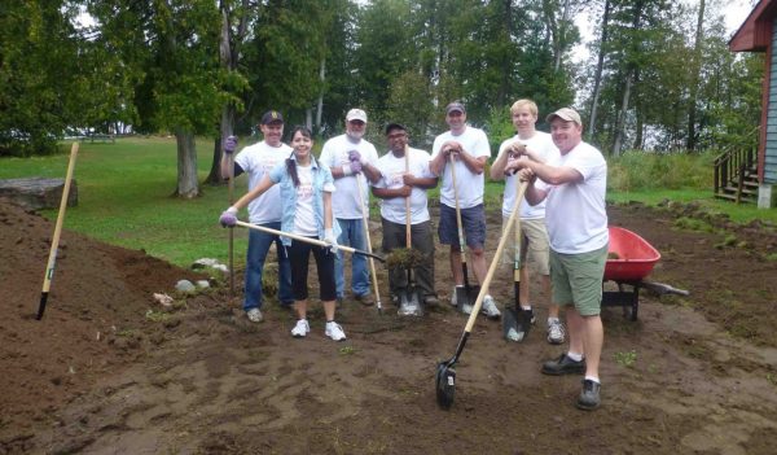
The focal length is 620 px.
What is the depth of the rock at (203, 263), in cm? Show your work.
Endpoints: (191, 264), (219, 261)
Actual span ≈ 36.5 cm
Span in the image = √((219 - 191)² + (264 - 261)²) = 28 px
Depth = focal length × actual span / span in the image = 620 × 36.5 / 28 = 808.2 cm
